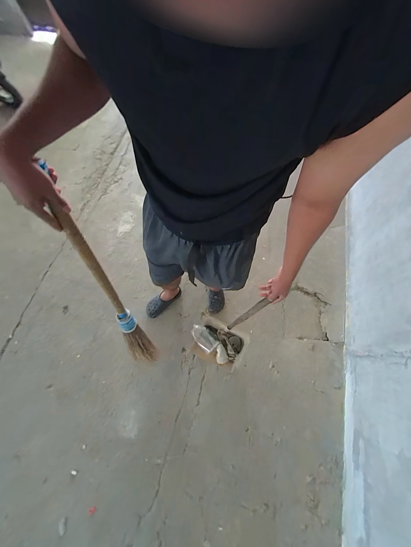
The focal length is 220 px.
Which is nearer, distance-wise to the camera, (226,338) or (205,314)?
(226,338)

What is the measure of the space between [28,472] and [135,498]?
0.561 meters

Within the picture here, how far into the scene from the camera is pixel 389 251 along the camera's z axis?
110.8 centimetres

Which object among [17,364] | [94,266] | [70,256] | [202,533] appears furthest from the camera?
[70,256]

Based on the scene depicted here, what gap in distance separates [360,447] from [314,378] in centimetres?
32.9

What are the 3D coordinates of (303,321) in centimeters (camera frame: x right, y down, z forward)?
(60.9, 30.1, 139.0)

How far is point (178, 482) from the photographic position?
112.0 cm

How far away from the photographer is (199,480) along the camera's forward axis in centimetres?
112.4

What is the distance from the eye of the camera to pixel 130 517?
1.070 m

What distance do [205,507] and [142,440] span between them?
0.431 m

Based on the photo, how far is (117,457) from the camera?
3.783ft

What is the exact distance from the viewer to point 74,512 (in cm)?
107.7

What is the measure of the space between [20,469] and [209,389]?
1028 millimetres

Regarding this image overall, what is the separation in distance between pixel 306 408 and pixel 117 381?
1.057 m

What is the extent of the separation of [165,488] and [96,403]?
0.549 metres

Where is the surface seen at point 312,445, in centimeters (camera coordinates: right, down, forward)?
(54.7, 88.3, 114.5)

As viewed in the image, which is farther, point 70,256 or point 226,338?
point 70,256

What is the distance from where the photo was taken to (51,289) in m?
1.468

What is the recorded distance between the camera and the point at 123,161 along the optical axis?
1843 millimetres

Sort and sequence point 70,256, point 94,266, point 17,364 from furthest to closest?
point 70,256 → point 17,364 → point 94,266

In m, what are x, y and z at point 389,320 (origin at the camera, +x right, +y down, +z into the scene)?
(0.828, 0.210, 1.004)

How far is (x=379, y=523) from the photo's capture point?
848mm
